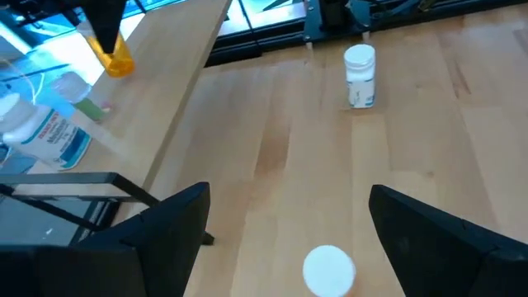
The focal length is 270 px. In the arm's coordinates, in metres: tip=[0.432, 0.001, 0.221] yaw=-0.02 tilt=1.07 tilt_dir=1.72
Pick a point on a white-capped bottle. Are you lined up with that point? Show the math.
White-capped bottle: pixel (330, 270)
Where the gripper would land if lowered vertically: (335, 289)
Gap right in the picture: about -0.001 m
Gap up in the picture: about 0.016 m
Picture right, in the arm's axes = (cos(yaw), sin(yaw)) = (cos(-0.02), sin(-0.02)) = (1.000, -0.020)
Picture up, in the arm's axes = (-sin(yaw), cos(yaw)) = (0.020, 1.000)
Move = gap right * picture right + gap up * picture up = -0.001 * (1.000, -0.020) + 0.016 * (0.020, 1.000) = (-0.001, 0.016) m
Goal = tip + move = (0.432, 0.001) + (-0.001, 0.016) = (0.431, 0.017) m
Length of the move = sqrt((-0.001)^2 + 0.016^2) = 0.016 m
Lined up (within 0.02 m)? 0.016 < 0.02, so yes
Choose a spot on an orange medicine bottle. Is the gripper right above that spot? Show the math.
Orange medicine bottle: pixel (118, 57)
Where the gripper would land if lowered vertically: (335, 289)
Gap right in the picture: about -0.230 m
Gap up in the picture: about 0.271 m
Picture right, in the arm's axes = (cos(yaw), sin(yaw)) = (cos(-0.02), sin(-0.02)) = (1.000, -0.020)
Picture up, in the arm's axes = (-sin(yaw), cos(yaw)) = (0.020, 1.000)
Move = gap right * picture right + gap up * picture up = -0.230 * (1.000, -0.020) + 0.271 * (0.020, 1.000) = (-0.225, 0.276) m
Goal = tip + move = (0.432, 0.001) + (-0.225, 0.276) = (0.207, 0.277) m
Length of the move = sqrt((-0.225)^2 + 0.276^2) = 0.356 m
Lined up (within 0.02 m)? 0.356 >= 0.02, so no
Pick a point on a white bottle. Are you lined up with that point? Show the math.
White bottle: pixel (360, 76)
Where the gripper would land if lowered vertically: (335, 289)
Gap right in the picture: about 0.077 m
Gap up in the picture: about 0.259 m
Picture right, in the arm's axes = (cos(yaw), sin(yaw)) = (cos(-0.02), sin(-0.02)) = (1.000, -0.020)
Picture up, in the arm's axes = (-sin(yaw), cos(yaw)) = (0.020, 1.000)
Move = gap right * picture right + gap up * picture up = 0.077 * (1.000, -0.020) + 0.259 * (0.020, 1.000) = (0.082, 0.257) m
Goal = tip + move = (0.432, 0.001) + (0.082, 0.257) = (0.514, 0.258) m
Length of the move = sqrt(0.082^2 + 0.257^2) = 0.270 m
Lined up (within 0.02 m)? 0.270 >= 0.02, so no
